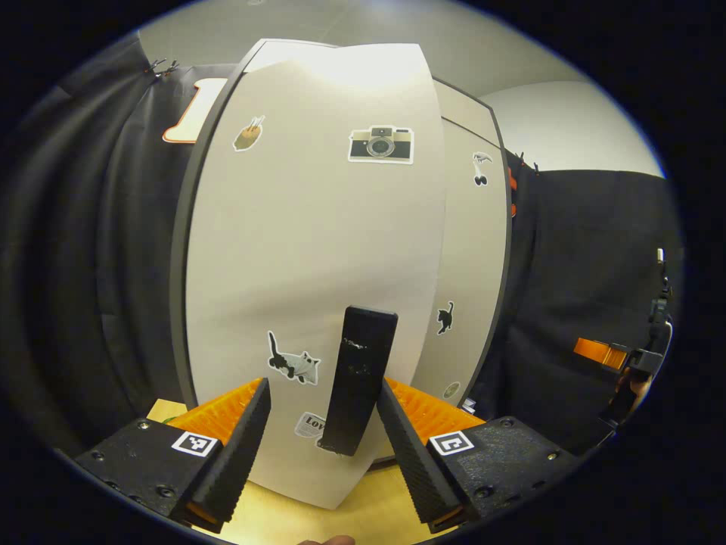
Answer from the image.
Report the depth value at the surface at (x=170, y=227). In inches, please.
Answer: approx. 19.7 in
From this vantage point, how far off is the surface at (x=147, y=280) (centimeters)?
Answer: approx. 48.7 cm
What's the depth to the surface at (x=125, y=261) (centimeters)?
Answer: approx. 43.6 cm
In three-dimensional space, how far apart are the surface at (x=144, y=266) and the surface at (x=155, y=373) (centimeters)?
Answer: approx. 42.1 cm
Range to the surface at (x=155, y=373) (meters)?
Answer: approx. 0.516 m
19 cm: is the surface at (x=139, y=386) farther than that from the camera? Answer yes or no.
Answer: yes
